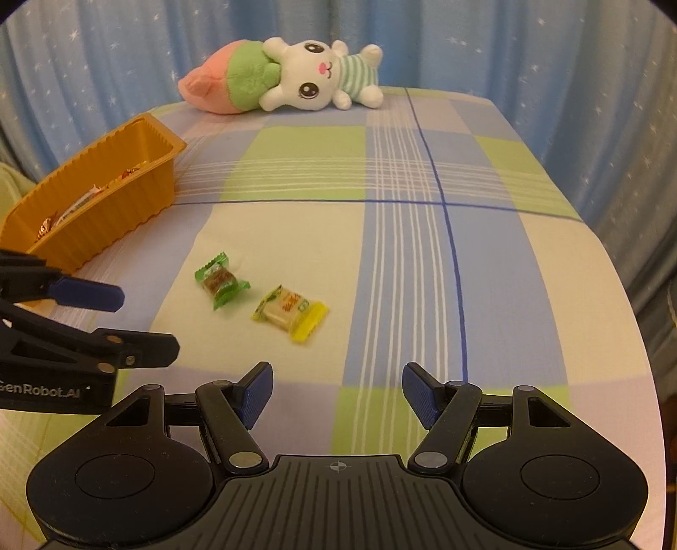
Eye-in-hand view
Straight-line distance, the surface at 458,200 to the surface at 110,250?
[A] 34.9 centimetres [B] 56.0 centimetres
[A]
Estimate how far the surface at 515,284 lies from the surface at 288,59 in the physical scene.
[A] 11.6 centimetres [B] 27.7 centimetres [C] 17.9 centimetres [D] 42.6 centimetres
[D]
How far is the surface at 458,200 from me, looking through this camera?
[A] 38.4 centimetres [B] 27.3 centimetres
[B]
